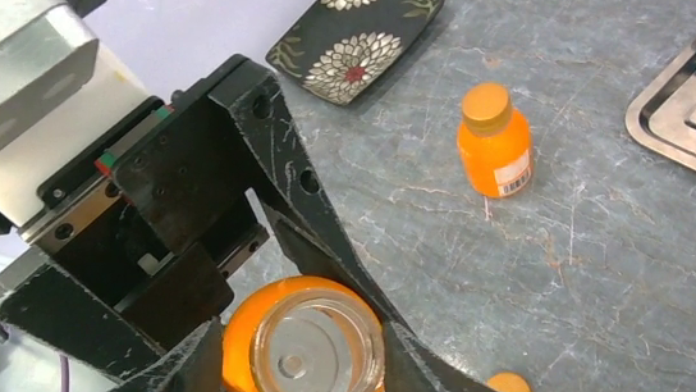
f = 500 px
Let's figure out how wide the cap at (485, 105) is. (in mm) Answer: 39 mm
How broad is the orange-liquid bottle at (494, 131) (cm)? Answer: 6.2 cm
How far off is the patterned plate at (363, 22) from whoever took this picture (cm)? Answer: 67.4 cm
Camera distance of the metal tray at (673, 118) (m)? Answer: 0.458 m
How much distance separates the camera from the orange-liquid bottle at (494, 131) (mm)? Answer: 423 mm
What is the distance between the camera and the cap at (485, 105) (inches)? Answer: 16.4 in
